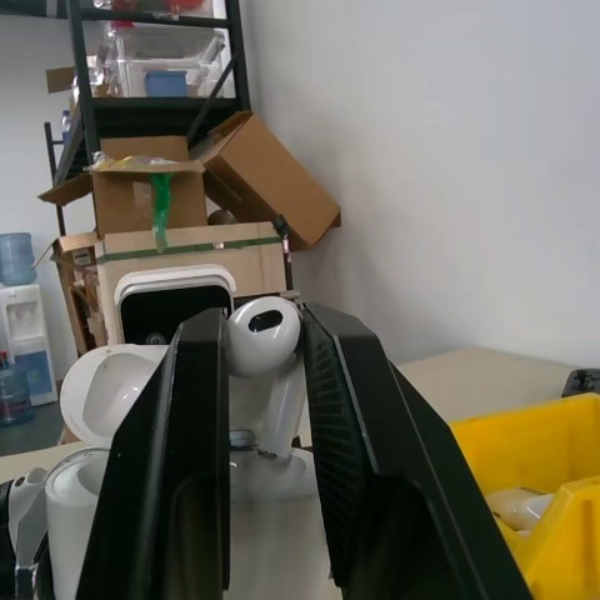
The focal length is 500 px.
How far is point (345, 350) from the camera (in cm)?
7.2
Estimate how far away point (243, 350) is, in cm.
9.3
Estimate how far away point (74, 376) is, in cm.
10.9
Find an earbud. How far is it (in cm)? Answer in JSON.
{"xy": [263, 336], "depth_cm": 9.3}
